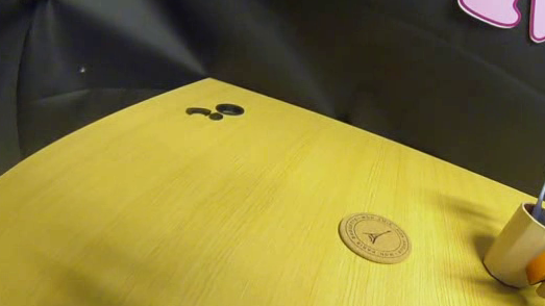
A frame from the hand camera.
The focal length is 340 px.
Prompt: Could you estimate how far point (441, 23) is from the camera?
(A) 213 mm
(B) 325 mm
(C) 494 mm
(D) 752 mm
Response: C

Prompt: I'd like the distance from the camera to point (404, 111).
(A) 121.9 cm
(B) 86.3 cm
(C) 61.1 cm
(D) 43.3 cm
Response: C

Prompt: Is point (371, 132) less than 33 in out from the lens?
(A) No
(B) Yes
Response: B

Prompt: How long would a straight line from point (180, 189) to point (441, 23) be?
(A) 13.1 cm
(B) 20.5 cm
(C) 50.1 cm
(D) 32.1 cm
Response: C

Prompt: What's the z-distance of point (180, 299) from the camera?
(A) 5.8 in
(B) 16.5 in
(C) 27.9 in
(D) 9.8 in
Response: D

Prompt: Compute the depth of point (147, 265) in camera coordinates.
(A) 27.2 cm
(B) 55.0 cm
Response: A

